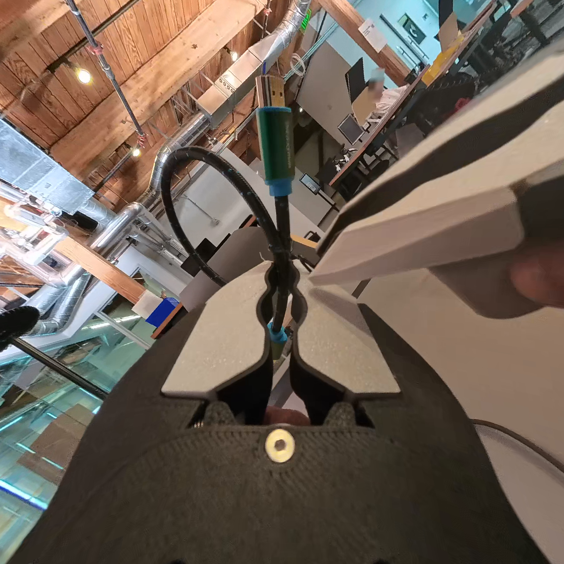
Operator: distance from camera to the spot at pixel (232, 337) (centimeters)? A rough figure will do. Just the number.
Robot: 8
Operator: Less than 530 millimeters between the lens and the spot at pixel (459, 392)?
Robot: Yes
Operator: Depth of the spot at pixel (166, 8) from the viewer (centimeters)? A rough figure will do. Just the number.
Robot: 261
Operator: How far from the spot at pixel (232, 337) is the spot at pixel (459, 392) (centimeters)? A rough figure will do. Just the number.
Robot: 31
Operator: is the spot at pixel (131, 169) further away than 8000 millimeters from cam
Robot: No
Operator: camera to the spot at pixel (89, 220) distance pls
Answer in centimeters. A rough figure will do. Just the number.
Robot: 327
